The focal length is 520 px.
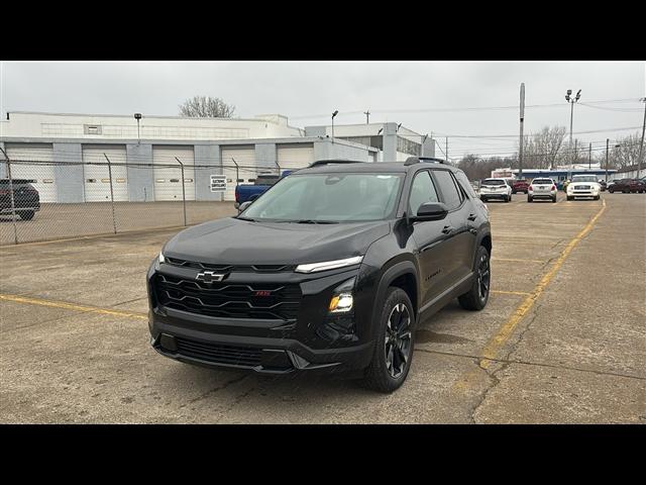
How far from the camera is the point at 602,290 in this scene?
714 centimetres

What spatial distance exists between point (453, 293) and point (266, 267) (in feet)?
8.26

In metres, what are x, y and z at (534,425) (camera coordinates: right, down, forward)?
(1.33, 1.15, 3.25)

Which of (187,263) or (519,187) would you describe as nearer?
(187,263)

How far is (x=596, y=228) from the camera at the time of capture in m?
15.5

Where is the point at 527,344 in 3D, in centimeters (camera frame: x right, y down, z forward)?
(194, 96, 489)

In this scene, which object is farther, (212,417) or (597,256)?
(597,256)

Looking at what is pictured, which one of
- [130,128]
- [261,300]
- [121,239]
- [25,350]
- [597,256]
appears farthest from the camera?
[130,128]

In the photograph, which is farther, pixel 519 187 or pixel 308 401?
pixel 519 187

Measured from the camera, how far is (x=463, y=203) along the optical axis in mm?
5879

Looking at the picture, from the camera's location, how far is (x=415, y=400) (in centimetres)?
366

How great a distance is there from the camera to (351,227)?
3871 millimetres

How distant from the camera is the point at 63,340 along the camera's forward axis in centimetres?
512

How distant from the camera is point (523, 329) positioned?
17.6 ft

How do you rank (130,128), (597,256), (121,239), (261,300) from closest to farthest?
(261,300)
(597,256)
(121,239)
(130,128)

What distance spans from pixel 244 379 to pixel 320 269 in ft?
4.36

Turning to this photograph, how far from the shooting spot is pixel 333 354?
332 cm

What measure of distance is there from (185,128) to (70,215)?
26367 millimetres

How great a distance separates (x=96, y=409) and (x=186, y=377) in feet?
2.41

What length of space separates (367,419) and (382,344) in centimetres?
51

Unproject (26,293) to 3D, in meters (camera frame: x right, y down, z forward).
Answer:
(-4.14, 0.71, 7.21)

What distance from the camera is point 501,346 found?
4.84m

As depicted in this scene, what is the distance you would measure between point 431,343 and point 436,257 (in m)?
0.89
